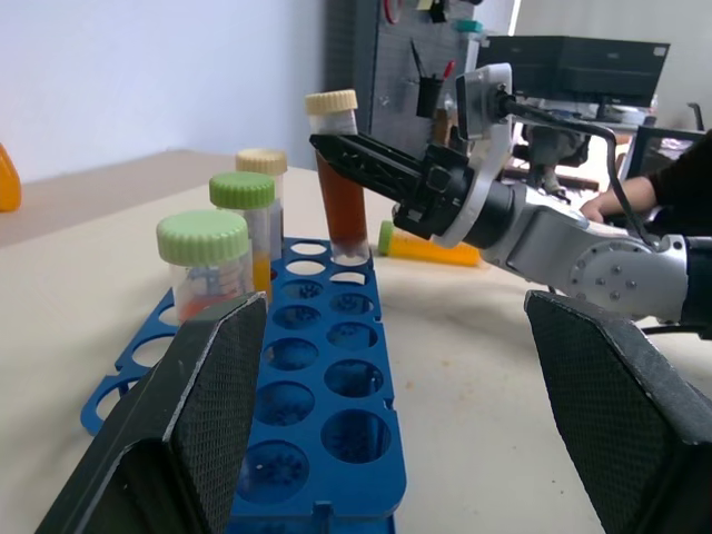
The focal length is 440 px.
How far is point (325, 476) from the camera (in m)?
0.155
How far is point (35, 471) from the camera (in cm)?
20.1
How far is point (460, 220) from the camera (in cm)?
28.2
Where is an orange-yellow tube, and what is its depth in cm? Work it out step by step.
Position in the image: (396, 244)
Opposite edges: (380, 235), (477, 265)
Apparent span = √((477 − 380)² + (265 − 235)²) = 102 px
Physical span ≈ 10.0 cm
Distance = focal length × physical span / apparent span = 440 × 10.0 / 102 = 43.1 cm
